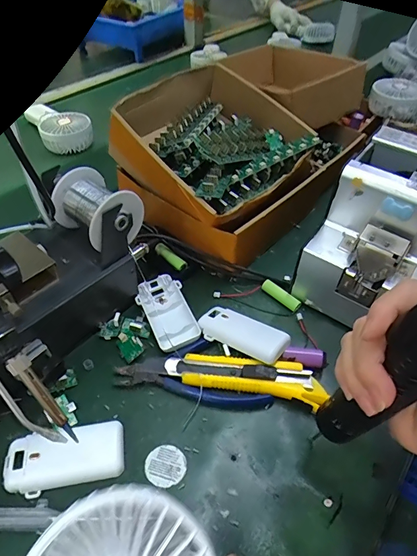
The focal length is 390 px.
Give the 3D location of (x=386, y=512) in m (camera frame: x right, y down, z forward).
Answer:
(0.145, 0.191, 0.318)

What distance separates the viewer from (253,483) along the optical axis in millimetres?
320

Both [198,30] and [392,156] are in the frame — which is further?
[198,30]

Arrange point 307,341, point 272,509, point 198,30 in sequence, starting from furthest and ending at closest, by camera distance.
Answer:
point 198,30, point 307,341, point 272,509

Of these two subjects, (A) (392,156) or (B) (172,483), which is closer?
(B) (172,483)

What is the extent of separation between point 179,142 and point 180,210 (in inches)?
3.17

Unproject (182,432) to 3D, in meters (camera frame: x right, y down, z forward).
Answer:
(-0.023, 0.137, 0.346)

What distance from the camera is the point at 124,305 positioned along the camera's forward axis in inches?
16.94

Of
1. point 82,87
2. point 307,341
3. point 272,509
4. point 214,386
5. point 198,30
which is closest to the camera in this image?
point 272,509

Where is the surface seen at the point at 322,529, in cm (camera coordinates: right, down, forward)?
(8.8, 19.4, 30.0)

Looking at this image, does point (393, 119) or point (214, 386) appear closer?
point (214, 386)

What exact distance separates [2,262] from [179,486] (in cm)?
21.8

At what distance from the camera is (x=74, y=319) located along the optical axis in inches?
15.31

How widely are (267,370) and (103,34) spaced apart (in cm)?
102.2

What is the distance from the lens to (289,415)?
362mm

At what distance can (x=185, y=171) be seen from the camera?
0.458 m

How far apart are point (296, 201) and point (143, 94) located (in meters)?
0.246

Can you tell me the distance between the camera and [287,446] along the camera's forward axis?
13.34 inches

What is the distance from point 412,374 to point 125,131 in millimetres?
390

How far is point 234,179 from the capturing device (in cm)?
46.1

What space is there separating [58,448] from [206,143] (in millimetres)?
342

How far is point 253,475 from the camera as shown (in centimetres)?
32.5

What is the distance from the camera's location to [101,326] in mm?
414
